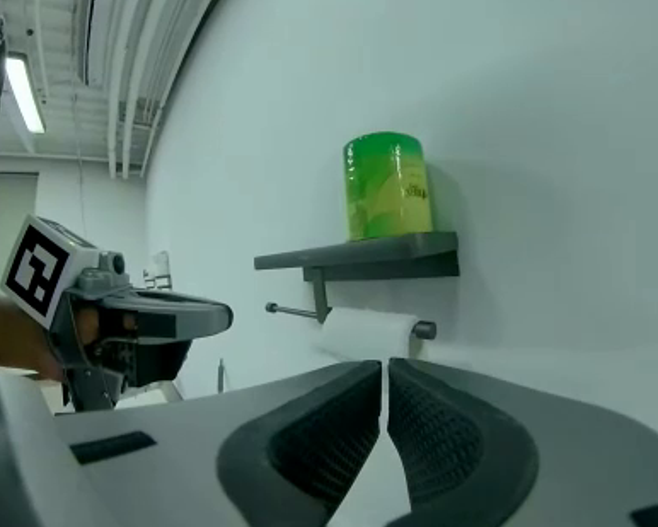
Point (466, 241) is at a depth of 9.5 in.
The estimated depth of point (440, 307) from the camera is 10.9 in.
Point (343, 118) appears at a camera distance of 14.1 in.
